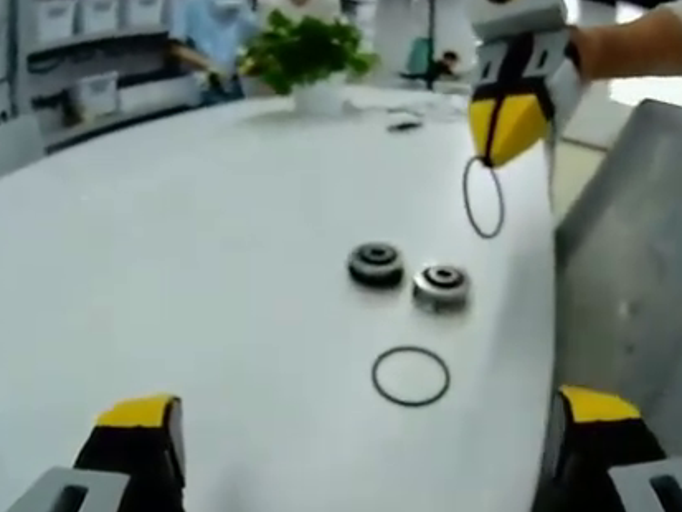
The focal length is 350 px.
Which would the camera see as farther away: the spot at x=269, y=463 or the spot at x=261, y=45? Tell me briefly.
Answer:
I'd go with the spot at x=261, y=45.
camera to the spot at x=355, y=98 distance pls
Tell me briefly.
Answer:
I'd say 1.301 m.
camera to the spot at x=659, y=210 distance pls
Tell me briefly.
Answer:
Close to 0.199 m.
